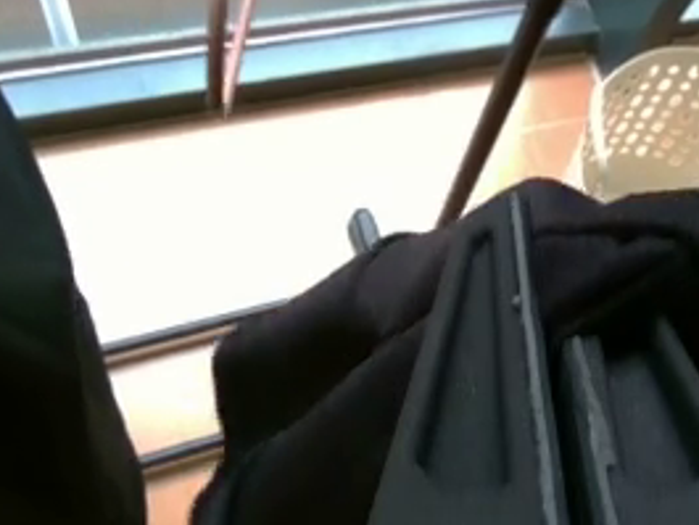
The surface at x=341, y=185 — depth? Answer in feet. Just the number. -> 4.6
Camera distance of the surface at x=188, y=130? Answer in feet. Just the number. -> 4.7
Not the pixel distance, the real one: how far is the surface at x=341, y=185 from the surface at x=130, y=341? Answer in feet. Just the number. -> 1.3
